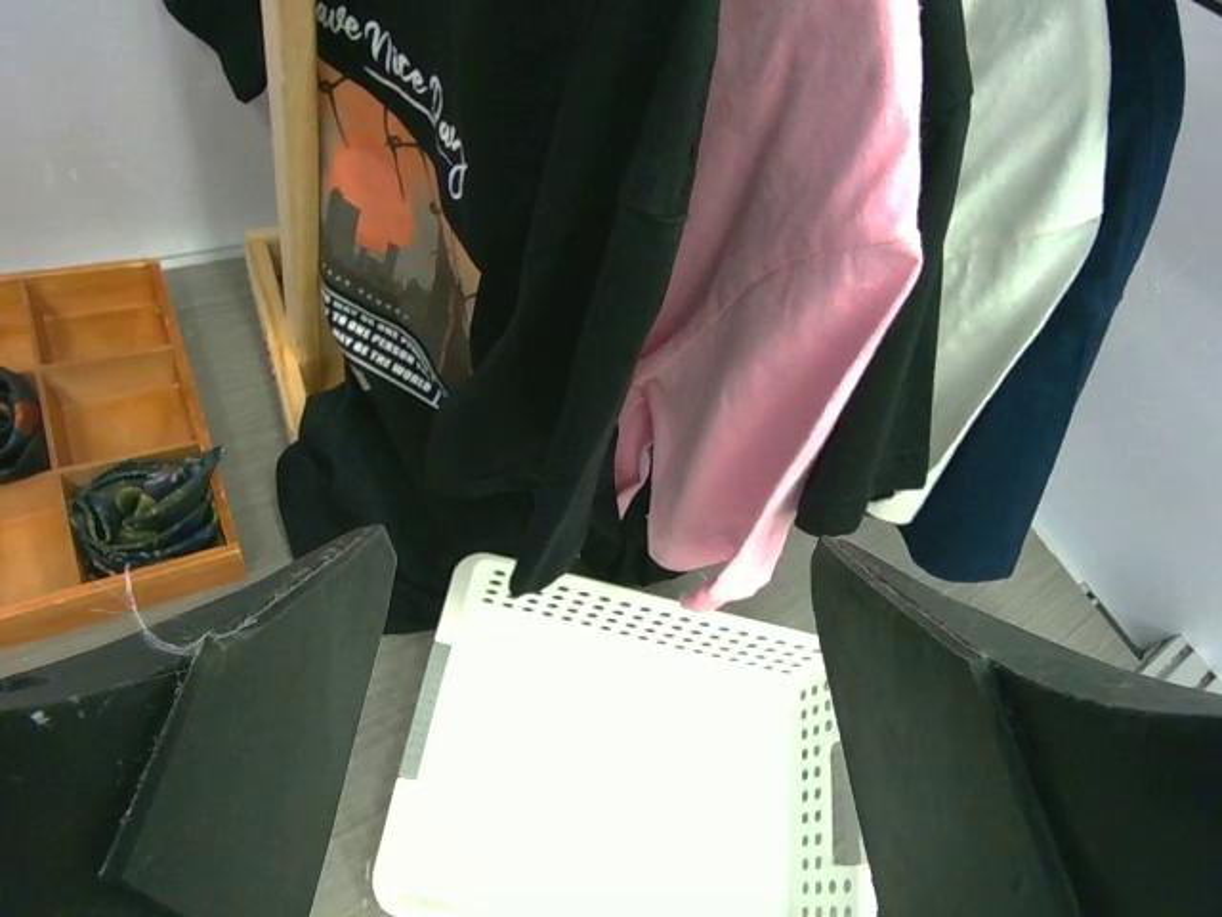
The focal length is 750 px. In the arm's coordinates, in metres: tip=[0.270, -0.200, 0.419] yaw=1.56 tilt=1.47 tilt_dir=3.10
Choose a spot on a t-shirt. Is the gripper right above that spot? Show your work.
T-shirt: at (799, 253)
Spot straight below the gripper: (427, 822)
Gap right in the picture ≈ 0.087 m
Gap up in the picture ≈ 0.154 m
Picture right, in the arm's axes = (cos(yaw), sin(yaw)) = (cos(1.56), sin(1.56)) = (0.011, 1.000)
Picture up, in the arm's axes = (-sin(yaw), cos(yaw)) = (-1.000, 0.011)
Move = gap right * picture right + gap up * picture up = 0.087 * (0.011, 1.000) + 0.154 * (-1.000, 0.011) = (-0.153, 0.089) m
Target = tip + move = (0.270, -0.200) + (-0.153, 0.089) = (0.117, -0.111) m
Distance to move = sqrt((-0.153)^2 + 0.089^2) = 0.177 m
Lined up (within 0.02 m)? 0.177 >= 0.02, so no
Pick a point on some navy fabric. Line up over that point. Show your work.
Navy fabric: at (965, 535)
Spot straight below the gripper: (427, 822)
Gap right in the picture ≈ 0.295 m
Gap up in the picture ≈ 0.151 m
Picture right, in the arm's axes = (cos(yaw), sin(yaw)) = (cos(1.56), sin(1.56)) = (0.011, 1.000)
Picture up, in the arm's axes = (-sin(yaw), cos(yaw)) = (-1.000, 0.011)
Move = gap right * picture right + gap up * picture up = 0.295 * (0.011, 1.000) + 0.151 * (-1.000, 0.011) = (-0.148, 0.297) m
Target = tip + move = (0.270, -0.200) + (-0.148, 0.297) = (0.122, 0.097) m
Distance to move = sqrt((-0.148)^2 + 0.297^2) = 0.332 m
Lined up to begin with (within 0.02 m)? 0.332 >= 0.02, so no
